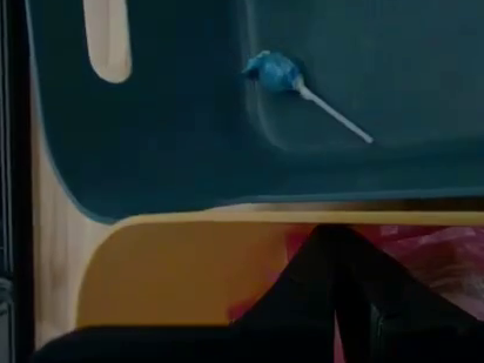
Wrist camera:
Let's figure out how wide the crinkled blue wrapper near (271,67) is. roughly 0.9 inches
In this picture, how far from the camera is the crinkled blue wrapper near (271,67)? roughly 9.0 inches
